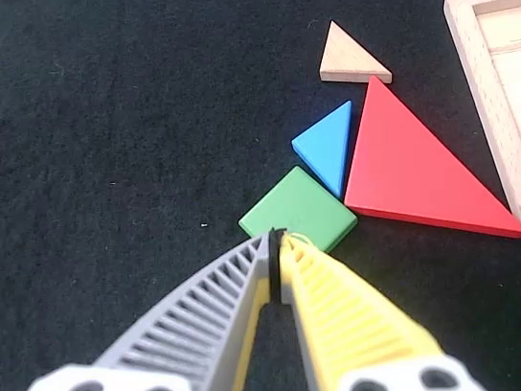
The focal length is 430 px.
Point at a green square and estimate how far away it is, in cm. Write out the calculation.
Position in the image: (298, 210)
Edge pixels: (268, 192), (330, 251)
Size in pixels = √((330 - 268)² + (251 - 192)²) = 86 px
Real size ≈ 3.5 cm
Distance = focal length · real size / size in pixels = 430 · 3.5 / 86 = 17.5 cm
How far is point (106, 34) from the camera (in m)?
0.249
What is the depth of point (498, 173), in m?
0.168
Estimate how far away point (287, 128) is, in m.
0.197
